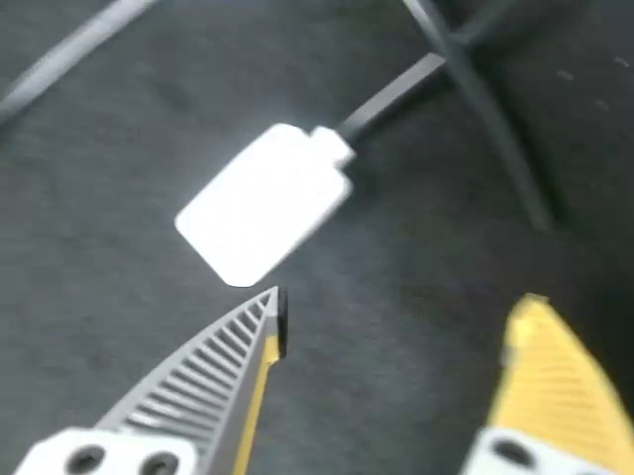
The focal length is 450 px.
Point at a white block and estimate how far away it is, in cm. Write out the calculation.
Location: (263, 203)
Endpoints: (204, 260), (337, 134)
Span in the image = √((337 - 204)² + (260 - 134)²) = 183 px
Physical span ≈ 5.8 cm
Distance = focal length × physical span / span in the image = 450 × 5.8 / 183 = 14.3 cm
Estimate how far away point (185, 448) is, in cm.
7.1
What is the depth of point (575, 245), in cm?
14.5
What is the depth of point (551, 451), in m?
0.073
